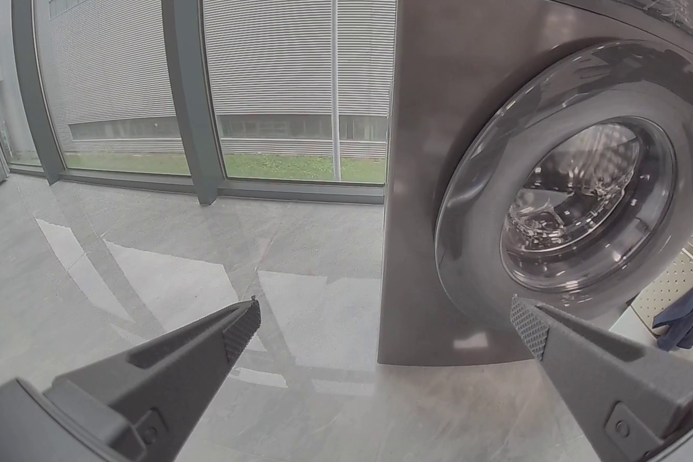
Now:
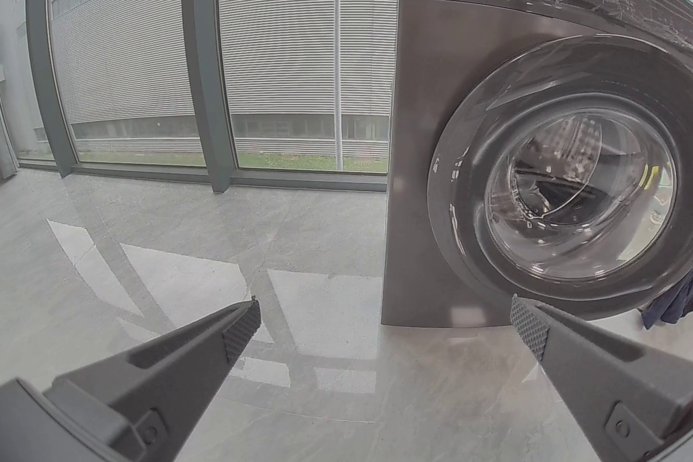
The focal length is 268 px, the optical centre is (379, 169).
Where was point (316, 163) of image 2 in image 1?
[309, 172]
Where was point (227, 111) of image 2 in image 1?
[213, 117]
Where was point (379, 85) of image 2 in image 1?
[377, 85]
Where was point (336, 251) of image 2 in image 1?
[329, 274]
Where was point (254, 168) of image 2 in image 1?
[243, 177]
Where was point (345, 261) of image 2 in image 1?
[339, 285]
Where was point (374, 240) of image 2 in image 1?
[370, 260]
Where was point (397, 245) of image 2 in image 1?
[395, 289]
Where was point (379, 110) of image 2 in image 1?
[377, 111]
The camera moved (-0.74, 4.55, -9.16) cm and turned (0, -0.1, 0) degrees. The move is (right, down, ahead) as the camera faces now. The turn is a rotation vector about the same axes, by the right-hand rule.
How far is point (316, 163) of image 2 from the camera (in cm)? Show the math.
Same point in image 1: (309, 172)
Lens distortion: small
With the camera's turn undone = (309, 172) rotated by (0, 0.1, 0) degrees = (309, 172)
Parallax in y = 172 − 163 = 9 px, too small to triangulate
Estimated depth ≈ 126.0 cm
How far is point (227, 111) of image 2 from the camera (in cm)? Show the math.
Same point in image 1: (213, 117)
Lens distortion: too large to triangulate
Estimated depth ≈ 114.0 cm
